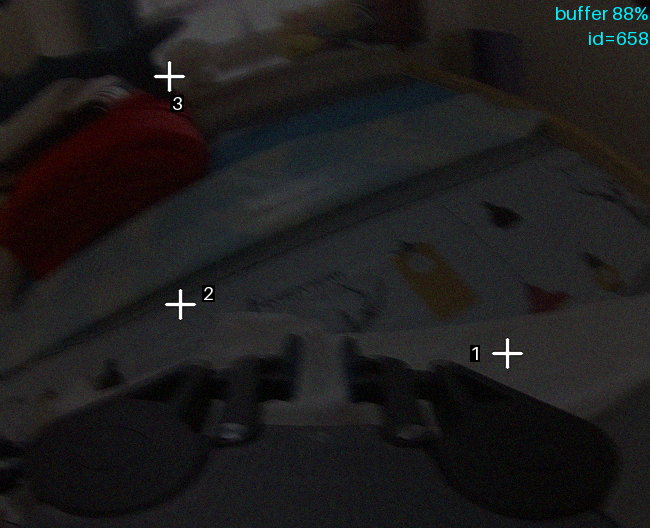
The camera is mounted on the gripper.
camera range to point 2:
39.6 cm
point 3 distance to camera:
83.4 cm
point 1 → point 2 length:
41.4 cm
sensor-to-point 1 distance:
25.9 cm
